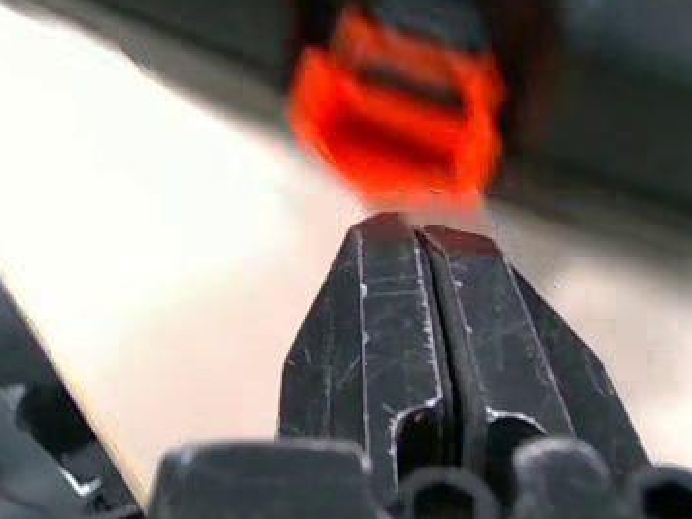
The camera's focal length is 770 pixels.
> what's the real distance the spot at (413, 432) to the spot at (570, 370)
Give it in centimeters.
I get 1.6 centimeters.
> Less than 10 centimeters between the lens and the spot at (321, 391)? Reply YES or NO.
YES
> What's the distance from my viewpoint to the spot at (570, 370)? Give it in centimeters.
About 6.9 centimeters from the camera.
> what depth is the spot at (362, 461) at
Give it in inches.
Approximately 2.0 inches.
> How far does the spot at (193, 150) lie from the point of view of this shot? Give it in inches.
I'd estimate 5.9 inches.
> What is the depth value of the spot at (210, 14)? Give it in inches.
Roughly 4.7 inches.
